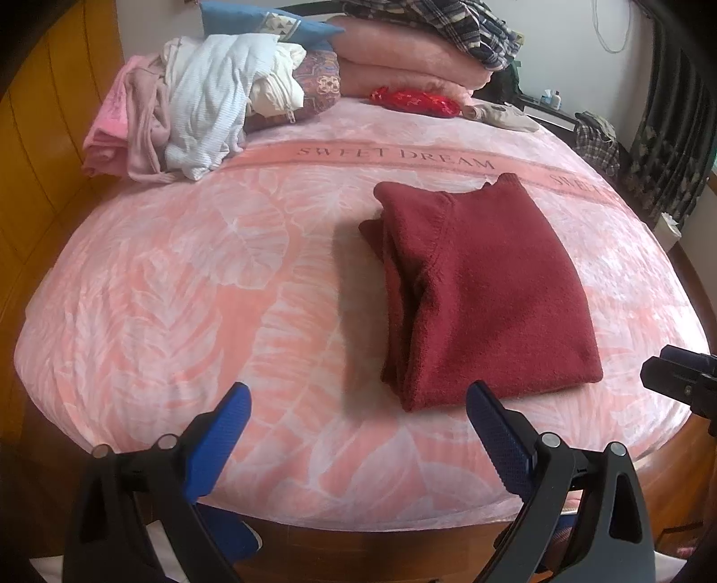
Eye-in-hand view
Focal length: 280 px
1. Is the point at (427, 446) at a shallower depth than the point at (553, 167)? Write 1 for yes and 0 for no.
1
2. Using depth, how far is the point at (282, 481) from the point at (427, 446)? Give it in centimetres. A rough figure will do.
13
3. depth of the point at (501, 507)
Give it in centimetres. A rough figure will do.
17
